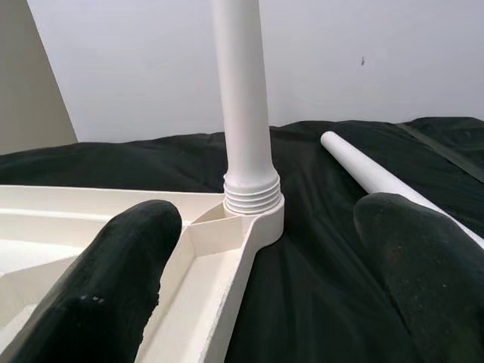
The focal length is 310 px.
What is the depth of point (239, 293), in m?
0.212
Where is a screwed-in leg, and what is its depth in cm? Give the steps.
Pixel: (242, 98)
Opposite edges: (222, 107), (267, 104)
Apparent span = √((267 - 222)² + (107 - 104)²) = 45 px
True span ≈ 3.4 cm
Distance = focal length · true span / apparent span = 310 · 3.4 / 45 = 23.4 cm
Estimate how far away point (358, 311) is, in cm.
20.6
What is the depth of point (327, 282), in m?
0.234
